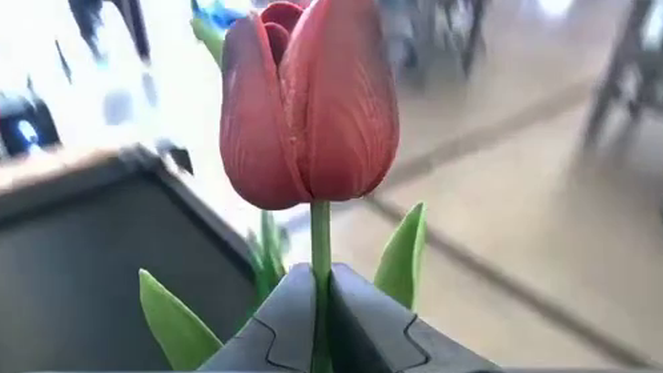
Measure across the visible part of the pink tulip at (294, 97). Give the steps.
Real span ≈ 3.9 cm
Edges: (221, 111), (391, 79)
Span in pixels = √((391 − 221)² + (111 − 79)²) = 173 px
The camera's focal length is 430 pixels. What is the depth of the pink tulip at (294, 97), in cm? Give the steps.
Distance from the camera = focal length × real span ÷ span in pixels = 430 × 3.9 ÷ 173 = 9.7 cm
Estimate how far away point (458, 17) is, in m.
3.076
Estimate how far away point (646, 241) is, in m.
1.718
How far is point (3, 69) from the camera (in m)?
2.340
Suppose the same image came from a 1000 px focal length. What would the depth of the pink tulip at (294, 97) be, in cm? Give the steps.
Distance from the camera = focal length × real span ÷ span in pixels = 1000 × 3.9 ÷ 173 = 22.5 cm
